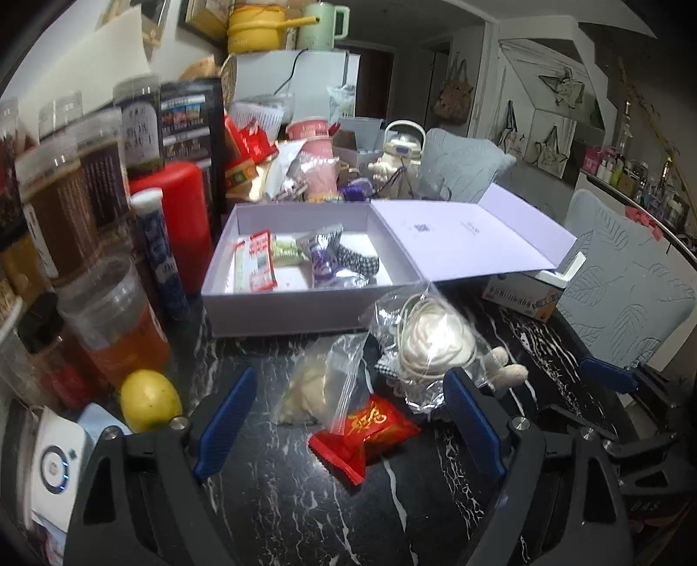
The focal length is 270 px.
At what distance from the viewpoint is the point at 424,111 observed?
8.443 ft

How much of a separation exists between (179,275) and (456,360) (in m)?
0.28

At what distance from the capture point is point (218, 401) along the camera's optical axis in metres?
0.08

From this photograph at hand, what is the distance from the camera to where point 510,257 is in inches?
12.01

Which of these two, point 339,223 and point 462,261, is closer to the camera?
point 462,261

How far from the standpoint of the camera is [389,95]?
9.800 feet

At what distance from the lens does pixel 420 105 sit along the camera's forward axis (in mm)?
2606

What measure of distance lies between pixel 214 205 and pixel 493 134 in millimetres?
2119

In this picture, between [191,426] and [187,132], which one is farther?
[187,132]

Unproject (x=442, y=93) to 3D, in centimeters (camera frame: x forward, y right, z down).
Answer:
(175.8, 84.1, -177.0)

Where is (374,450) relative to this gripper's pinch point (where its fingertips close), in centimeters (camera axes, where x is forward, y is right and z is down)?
(3.7, 2.0, 7.7)

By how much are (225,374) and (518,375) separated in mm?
262

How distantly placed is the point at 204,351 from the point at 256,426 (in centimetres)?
10.0

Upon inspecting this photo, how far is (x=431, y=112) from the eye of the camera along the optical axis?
2.48m

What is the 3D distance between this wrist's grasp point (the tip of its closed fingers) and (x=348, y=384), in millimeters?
67

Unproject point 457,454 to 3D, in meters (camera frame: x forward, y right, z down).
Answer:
(0.183, 0.093, 0.135)

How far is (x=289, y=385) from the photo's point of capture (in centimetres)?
20.9

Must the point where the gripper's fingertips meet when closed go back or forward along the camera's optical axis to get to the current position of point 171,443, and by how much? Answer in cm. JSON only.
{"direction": "back", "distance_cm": 7.3}

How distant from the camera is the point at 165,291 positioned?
0.24 meters

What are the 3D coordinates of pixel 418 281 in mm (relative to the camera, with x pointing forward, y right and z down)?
(261, 72, -12)

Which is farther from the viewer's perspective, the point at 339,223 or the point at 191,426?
the point at 339,223

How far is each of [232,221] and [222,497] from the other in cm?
34.9

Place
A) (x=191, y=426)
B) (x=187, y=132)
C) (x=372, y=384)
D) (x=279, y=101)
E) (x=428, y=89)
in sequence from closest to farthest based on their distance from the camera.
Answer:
(x=191, y=426), (x=372, y=384), (x=187, y=132), (x=279, y=101), (x=428, y=89)

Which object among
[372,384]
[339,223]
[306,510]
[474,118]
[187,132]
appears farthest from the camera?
[474,118]

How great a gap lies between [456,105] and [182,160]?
228.2 centimetres

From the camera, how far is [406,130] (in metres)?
0.51

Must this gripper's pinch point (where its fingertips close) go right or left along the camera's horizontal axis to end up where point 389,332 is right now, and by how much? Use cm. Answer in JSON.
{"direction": "right", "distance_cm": 3.4}
